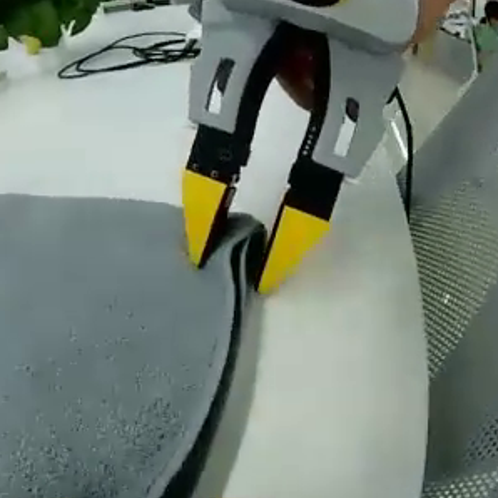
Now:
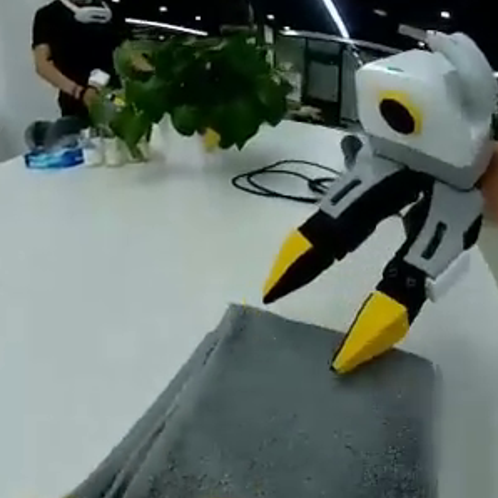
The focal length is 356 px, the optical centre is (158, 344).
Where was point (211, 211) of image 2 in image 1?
[18, 109]
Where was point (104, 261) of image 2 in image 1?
out of view
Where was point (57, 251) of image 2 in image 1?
out of view
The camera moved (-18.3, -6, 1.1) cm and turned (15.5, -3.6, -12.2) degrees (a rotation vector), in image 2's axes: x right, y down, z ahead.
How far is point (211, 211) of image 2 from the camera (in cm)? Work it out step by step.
Match in image 1: (18, 109)
Lens distortion: too large to triangulate
Depth ~ 47.3 cm
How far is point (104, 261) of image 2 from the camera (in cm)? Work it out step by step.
Match in image 1: out of view, so can't triangulate
Depth ~ 37.7 cm
